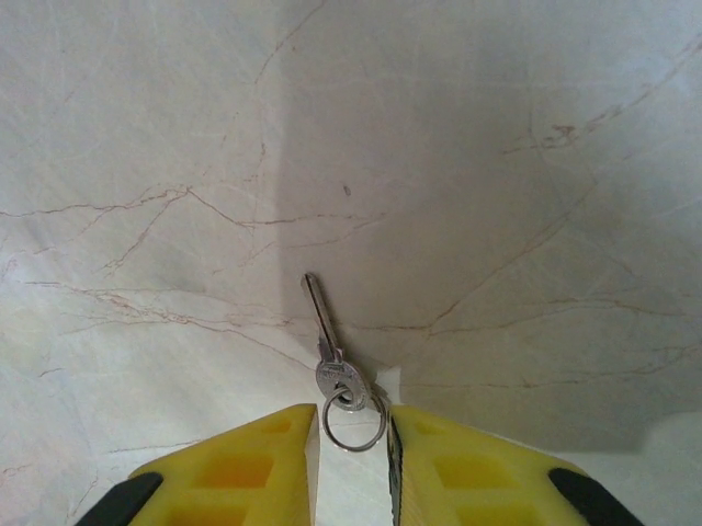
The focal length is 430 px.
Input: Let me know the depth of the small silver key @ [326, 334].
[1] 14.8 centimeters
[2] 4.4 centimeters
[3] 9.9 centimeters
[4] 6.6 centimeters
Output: 3
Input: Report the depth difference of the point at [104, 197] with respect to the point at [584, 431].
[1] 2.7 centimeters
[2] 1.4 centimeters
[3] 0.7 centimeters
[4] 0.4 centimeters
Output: 1
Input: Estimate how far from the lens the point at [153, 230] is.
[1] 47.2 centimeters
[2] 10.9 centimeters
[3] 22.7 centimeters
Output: 2
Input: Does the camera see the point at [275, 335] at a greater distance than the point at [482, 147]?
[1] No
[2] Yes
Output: 2
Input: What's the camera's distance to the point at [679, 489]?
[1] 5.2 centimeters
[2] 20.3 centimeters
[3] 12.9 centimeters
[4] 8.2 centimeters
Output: 4
